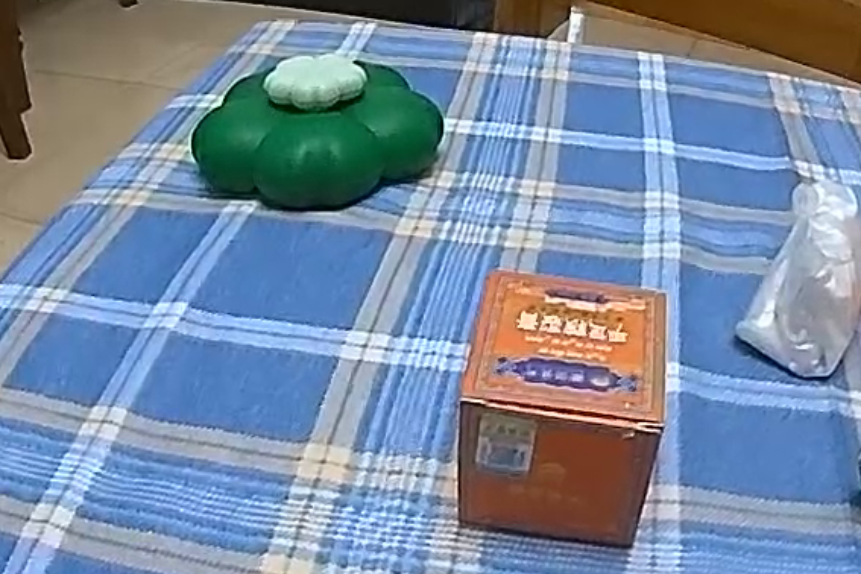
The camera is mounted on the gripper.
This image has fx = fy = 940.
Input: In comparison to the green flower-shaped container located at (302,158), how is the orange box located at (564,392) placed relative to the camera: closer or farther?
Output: Closer.
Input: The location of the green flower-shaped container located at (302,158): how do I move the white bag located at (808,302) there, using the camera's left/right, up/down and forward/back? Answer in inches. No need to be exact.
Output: Left 6 in / up 2 in / forward 2 in.
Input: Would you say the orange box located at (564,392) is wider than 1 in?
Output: Yes.
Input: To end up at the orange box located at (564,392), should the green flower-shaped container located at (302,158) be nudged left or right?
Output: Right.
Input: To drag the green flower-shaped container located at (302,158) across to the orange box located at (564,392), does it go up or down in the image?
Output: Down.
